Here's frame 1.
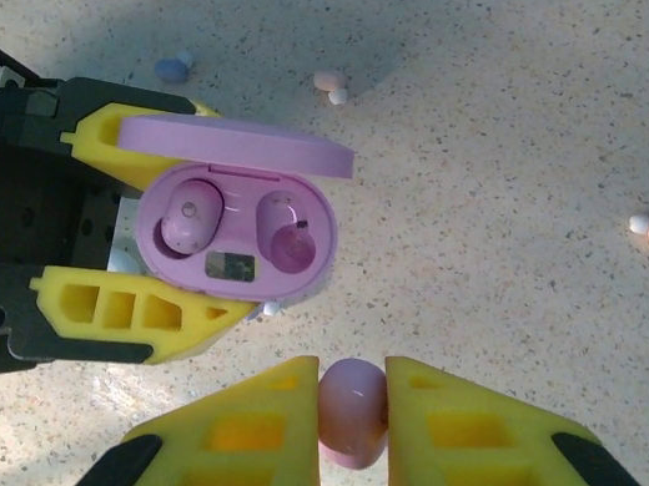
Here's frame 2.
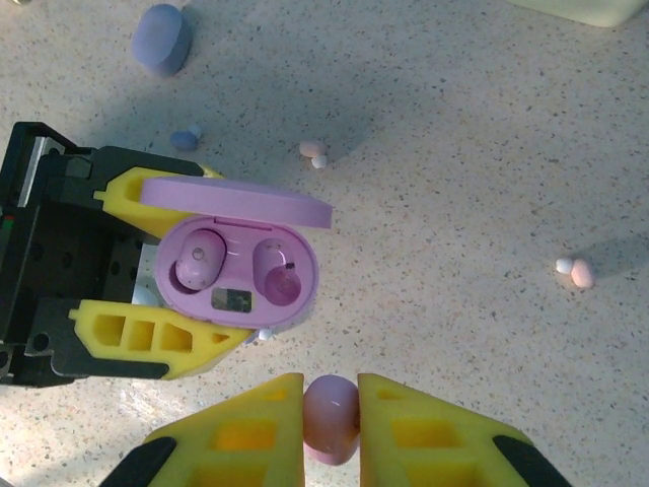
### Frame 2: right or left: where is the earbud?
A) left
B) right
A

